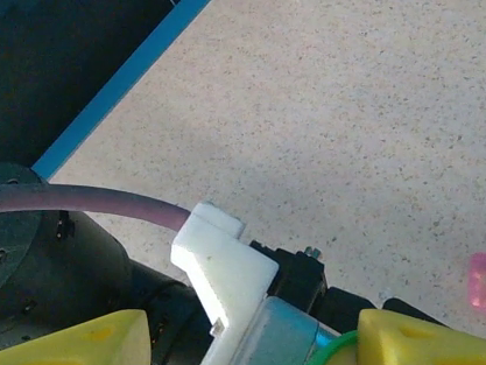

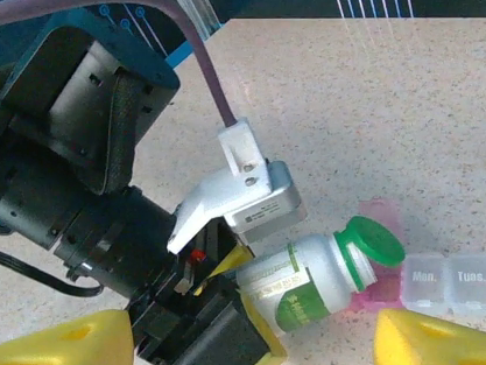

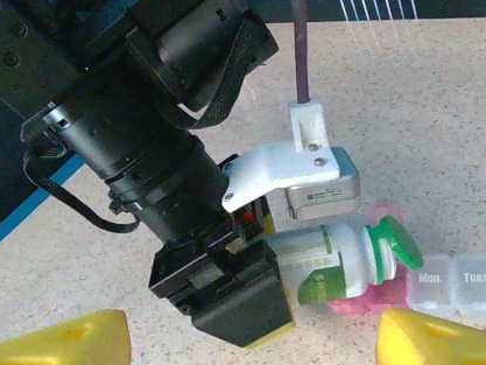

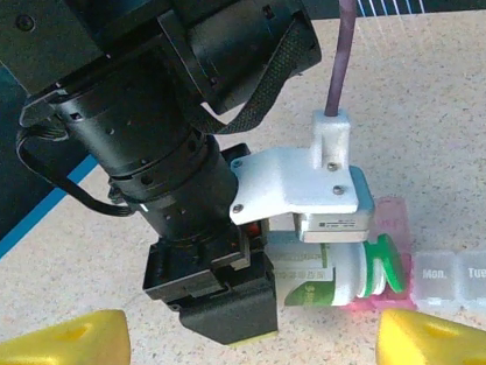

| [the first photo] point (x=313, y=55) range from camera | 21 inches |
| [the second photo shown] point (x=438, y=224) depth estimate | 14 inches |
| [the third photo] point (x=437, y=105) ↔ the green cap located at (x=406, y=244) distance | 9 inches |
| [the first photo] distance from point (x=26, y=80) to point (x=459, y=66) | 22 inches |
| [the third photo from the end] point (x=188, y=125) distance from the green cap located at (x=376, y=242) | 16 inches |
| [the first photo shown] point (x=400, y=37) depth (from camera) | 19 inches |
